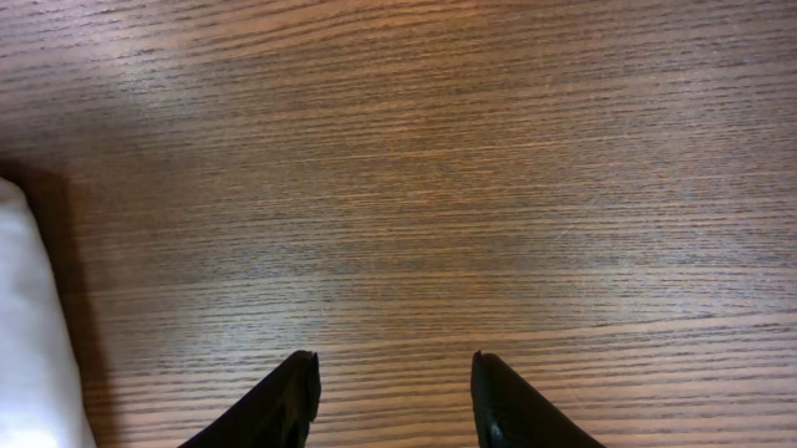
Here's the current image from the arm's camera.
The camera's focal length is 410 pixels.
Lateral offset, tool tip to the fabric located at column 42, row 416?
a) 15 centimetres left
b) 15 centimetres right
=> a
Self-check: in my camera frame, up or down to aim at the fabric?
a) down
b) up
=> a
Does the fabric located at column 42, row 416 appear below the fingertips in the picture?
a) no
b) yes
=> b
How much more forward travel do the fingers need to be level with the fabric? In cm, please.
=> 5 centimetres
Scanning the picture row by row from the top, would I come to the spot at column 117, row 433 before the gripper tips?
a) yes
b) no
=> b
